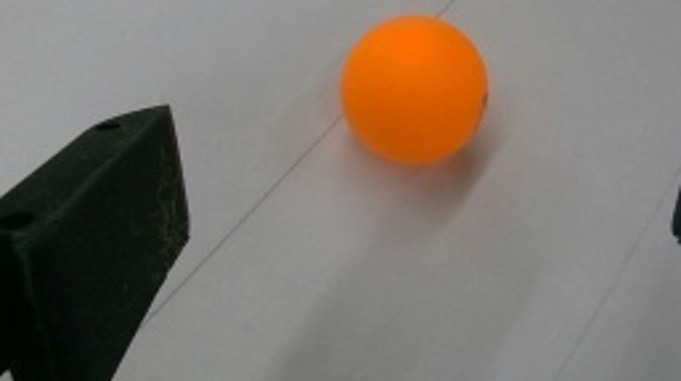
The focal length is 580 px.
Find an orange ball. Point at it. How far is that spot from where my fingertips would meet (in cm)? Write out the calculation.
Where the fingertips would meet: at (420, 160), depth ≈ 10.8 cm
Orange ball: at (417, 75), depth ≈ 14.0 cm
Ahead = object depth - fingertip depth = 14.0 - 10.8 = 3.2 cm
Right of the fingertips ≈ 0.1 cm
Down from the fingertips ≈ -2.2 cm
Distance = √(ahead² + right² + down²) = √(3.2² + 0.1² + (-2.2)²) = 3.9 cm
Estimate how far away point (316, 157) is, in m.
0.17
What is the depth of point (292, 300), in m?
0.15
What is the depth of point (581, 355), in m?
0.15
